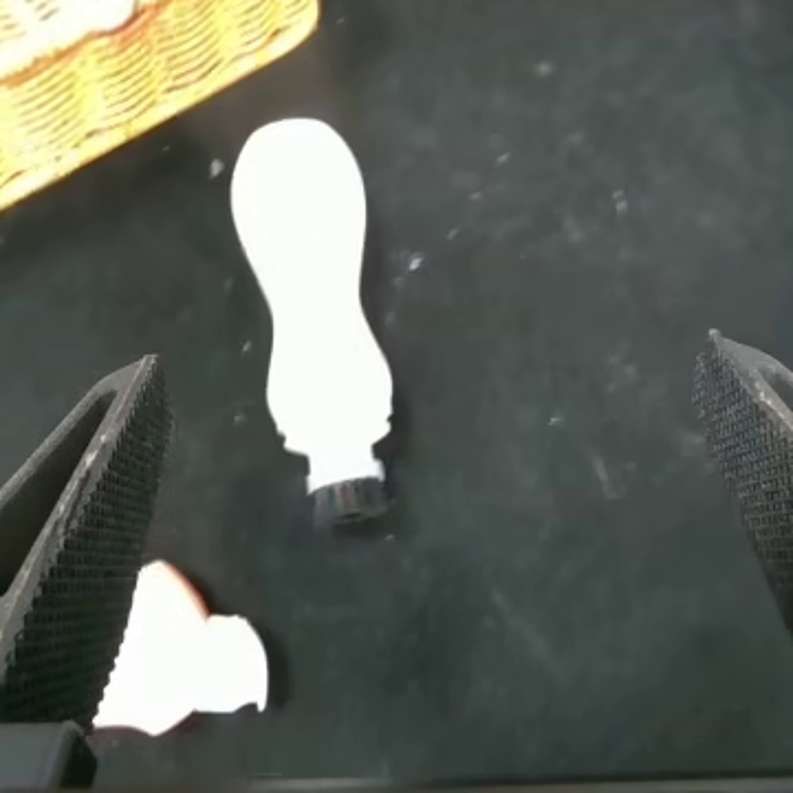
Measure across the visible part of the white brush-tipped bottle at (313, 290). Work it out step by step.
True span ~ 14.7 cm
Opposite edges: (285, 120), (351, 517)
Apparent span = sqrt((351 - 285)**2 + (517 - 120)**2) = 402 px
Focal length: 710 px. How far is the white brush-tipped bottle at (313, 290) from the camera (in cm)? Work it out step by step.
Depth = focal length * true span / apparent span = 710 * 14.7 / 402 = 26.0 cm
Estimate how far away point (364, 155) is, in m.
0.304
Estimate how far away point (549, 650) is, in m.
0.256
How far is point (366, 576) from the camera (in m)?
0.257
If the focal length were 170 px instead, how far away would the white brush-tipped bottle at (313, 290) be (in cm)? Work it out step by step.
Depth = focal length * true span / apparent span = 170 * 14.7 / 402 = 6.2 cm
